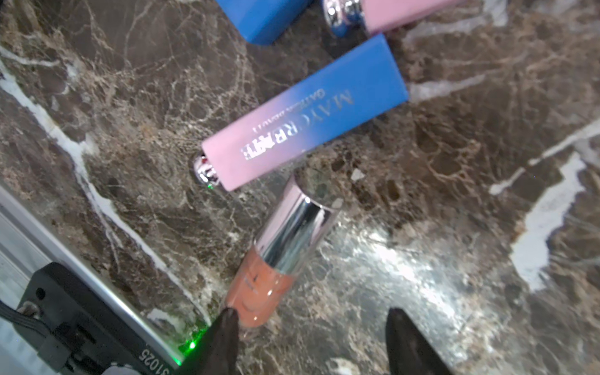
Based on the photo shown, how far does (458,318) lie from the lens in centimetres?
11.9

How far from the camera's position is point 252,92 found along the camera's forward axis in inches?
4.31

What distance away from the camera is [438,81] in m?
0.089

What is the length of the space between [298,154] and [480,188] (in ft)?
0.213

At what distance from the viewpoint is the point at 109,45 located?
120mm

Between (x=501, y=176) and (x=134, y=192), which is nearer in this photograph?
(x=501, y=176)

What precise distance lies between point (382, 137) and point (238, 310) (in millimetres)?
89

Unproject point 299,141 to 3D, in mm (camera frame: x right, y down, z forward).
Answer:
(0, -14, 91)

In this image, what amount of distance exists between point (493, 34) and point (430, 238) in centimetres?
6.8

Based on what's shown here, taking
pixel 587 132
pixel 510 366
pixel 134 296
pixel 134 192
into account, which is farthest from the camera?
pixel 134 296

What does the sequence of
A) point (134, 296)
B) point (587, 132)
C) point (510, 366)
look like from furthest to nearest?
point (134, 296)
point (510, 366)
point (587, 132)

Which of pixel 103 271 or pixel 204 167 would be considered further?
pixel 103 271

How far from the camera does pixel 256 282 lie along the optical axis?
0.116m

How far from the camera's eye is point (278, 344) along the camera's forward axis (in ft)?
0.507

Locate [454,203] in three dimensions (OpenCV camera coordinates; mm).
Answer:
(56, 5, 102)

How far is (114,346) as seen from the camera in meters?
0.180

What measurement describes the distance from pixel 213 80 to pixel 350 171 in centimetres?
6.4

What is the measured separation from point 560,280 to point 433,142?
6.6cm

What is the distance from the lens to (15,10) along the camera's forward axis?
12.8 cm

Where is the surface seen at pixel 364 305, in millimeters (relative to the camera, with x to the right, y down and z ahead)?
(29, 48, 130)

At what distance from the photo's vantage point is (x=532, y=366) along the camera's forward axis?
11.7 centimetres

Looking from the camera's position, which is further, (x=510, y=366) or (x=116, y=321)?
(x=116, y=321)

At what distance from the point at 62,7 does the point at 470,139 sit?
6.73 inches
